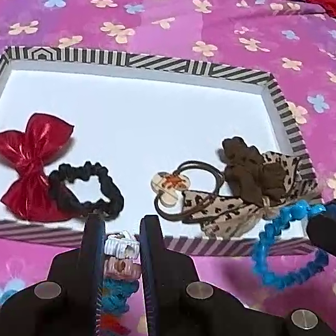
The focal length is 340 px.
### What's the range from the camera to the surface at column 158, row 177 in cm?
31.6

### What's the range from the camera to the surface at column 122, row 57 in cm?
38.2

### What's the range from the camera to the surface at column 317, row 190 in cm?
29.9

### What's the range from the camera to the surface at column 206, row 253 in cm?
27.7

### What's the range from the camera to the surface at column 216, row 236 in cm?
28.0

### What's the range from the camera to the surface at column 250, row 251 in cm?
27.9

